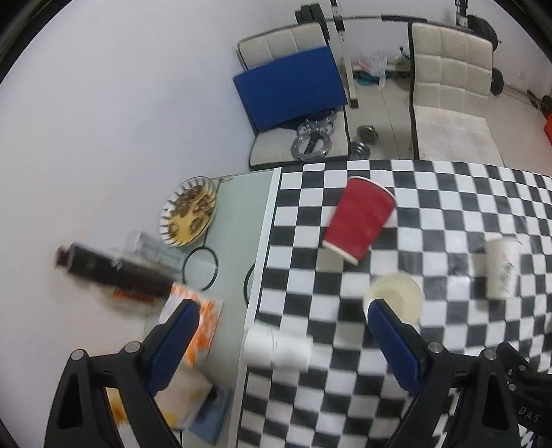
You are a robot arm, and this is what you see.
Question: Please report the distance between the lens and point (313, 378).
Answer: Depth: 27.7 centimeters.

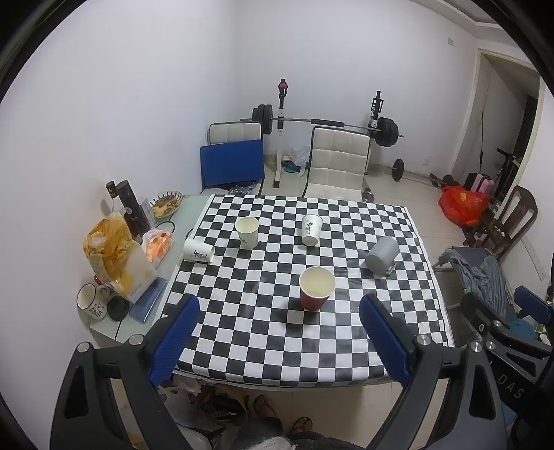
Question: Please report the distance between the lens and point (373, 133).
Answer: Depth: 193.6 centimeters.

